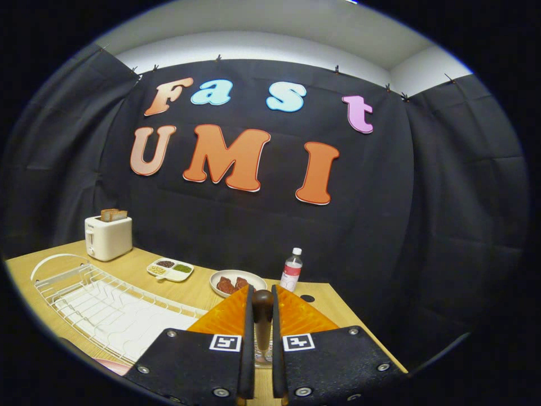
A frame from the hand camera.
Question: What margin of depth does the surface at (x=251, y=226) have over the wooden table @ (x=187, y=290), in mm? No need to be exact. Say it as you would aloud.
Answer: two hundred eighty-six millimetres

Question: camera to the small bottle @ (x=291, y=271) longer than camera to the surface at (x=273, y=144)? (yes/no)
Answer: no

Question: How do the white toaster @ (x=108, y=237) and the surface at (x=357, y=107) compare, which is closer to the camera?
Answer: the white toaster @ (x=108, y=237)

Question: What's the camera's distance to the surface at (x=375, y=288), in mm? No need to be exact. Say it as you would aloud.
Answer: seven hundred twenty-three millimetres

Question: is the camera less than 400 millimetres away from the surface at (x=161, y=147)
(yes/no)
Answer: no

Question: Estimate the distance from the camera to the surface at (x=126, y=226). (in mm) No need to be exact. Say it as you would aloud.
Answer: five hundred fifty-nine millimetres

